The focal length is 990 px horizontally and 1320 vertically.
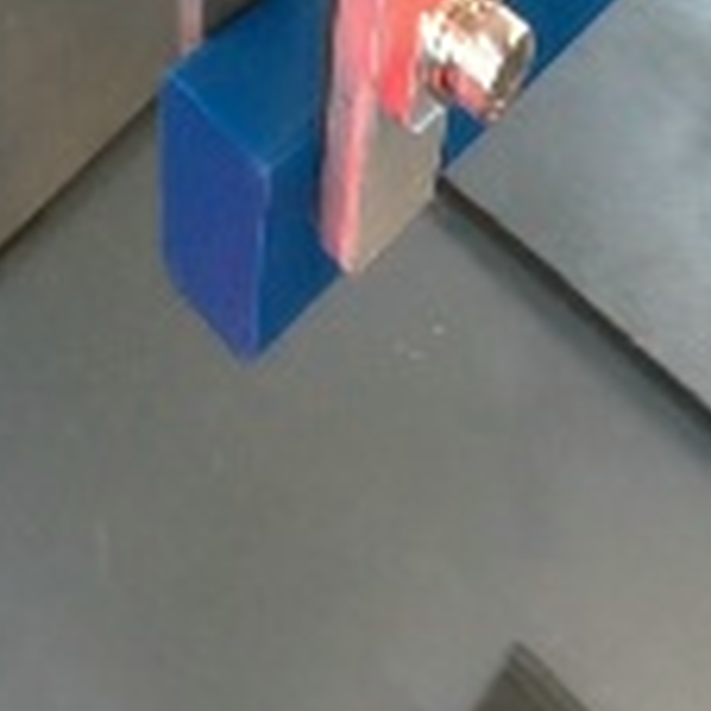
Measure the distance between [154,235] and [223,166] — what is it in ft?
0.803

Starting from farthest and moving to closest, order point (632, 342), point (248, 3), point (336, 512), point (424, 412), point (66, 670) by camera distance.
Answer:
point (632, 342) → point (424, 412) → point (336, 512) → point (66, 670) → point (248, 3)

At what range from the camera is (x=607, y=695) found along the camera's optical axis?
0.330 meters

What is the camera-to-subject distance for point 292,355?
36.2 centimetres

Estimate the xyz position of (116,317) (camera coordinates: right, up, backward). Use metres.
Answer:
(-0.088, 0.010, -0.354)

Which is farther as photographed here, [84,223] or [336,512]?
[84,223]

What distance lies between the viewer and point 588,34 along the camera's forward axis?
38.2 cm

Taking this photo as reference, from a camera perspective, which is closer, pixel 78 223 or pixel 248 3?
pixel 248 3

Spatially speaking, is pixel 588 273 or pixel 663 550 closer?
pixel 663 550

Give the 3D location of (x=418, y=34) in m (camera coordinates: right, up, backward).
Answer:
(0.007, 0.027, -0.113)

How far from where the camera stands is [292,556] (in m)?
0.329

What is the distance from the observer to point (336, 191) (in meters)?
0.129

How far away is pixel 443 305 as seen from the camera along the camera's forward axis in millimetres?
384

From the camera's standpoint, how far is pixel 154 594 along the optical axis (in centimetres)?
31.4

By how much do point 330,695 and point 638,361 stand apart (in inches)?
6.28

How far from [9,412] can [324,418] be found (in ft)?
0.362

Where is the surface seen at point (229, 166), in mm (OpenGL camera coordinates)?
(-18, 20, -136)

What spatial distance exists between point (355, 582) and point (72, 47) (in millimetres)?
182

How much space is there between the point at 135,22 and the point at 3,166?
7.1 cm

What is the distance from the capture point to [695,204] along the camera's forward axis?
0.373 meters

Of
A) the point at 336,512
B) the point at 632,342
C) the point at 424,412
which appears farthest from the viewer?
the point at 632,342

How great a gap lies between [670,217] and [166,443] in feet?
0.634

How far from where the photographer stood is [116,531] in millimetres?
320
